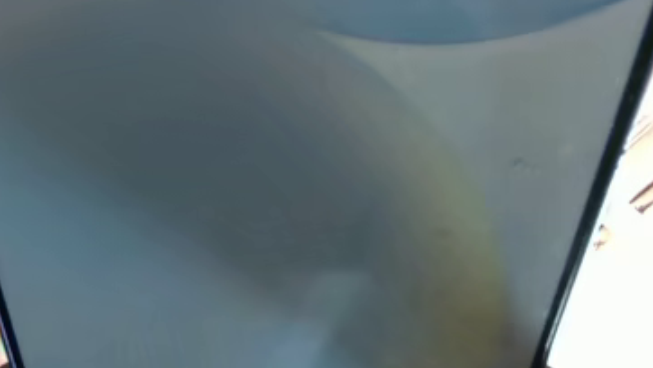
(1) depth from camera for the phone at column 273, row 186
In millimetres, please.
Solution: 69 millimetres
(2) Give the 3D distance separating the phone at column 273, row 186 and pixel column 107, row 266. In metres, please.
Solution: 0.024 metres
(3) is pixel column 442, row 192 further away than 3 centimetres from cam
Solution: yes
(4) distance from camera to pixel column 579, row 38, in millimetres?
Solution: 64 millimetres
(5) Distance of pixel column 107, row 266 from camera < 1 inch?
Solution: no
